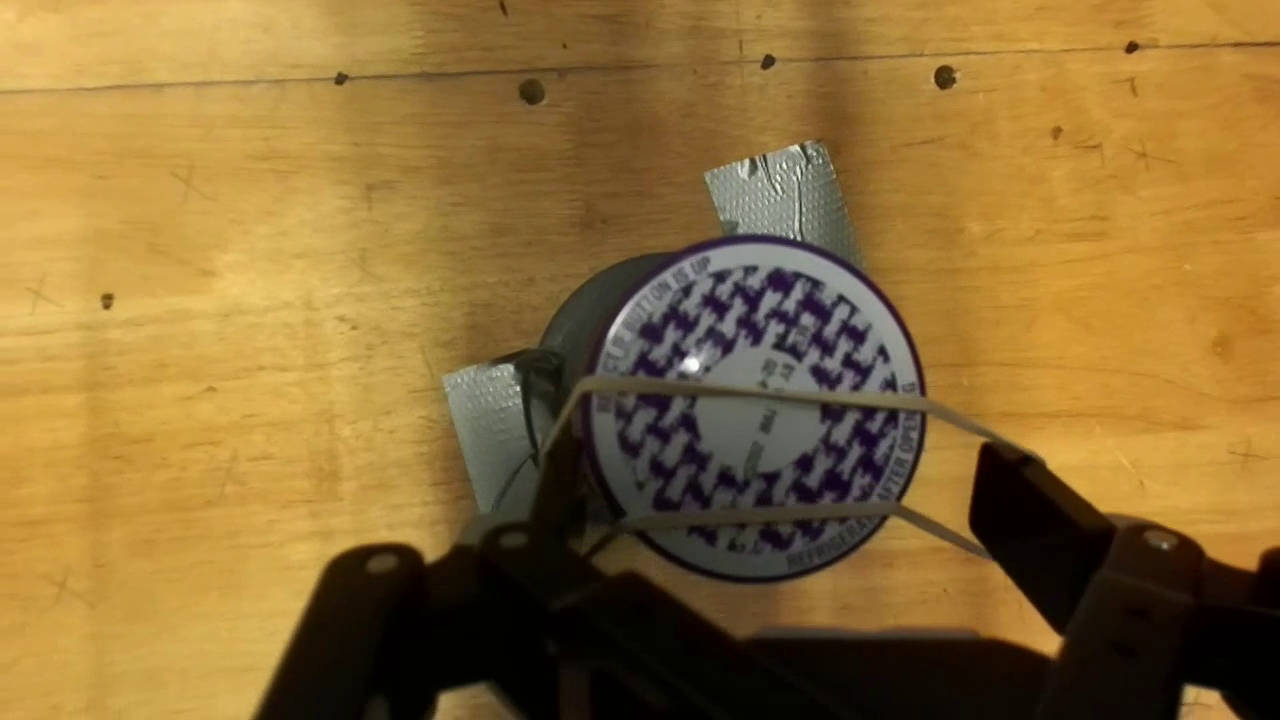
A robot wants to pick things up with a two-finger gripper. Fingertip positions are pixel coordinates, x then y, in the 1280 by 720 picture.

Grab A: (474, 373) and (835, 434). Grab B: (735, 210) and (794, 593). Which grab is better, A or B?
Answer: B

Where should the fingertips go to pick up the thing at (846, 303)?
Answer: [[707, 598], [745, 218]]

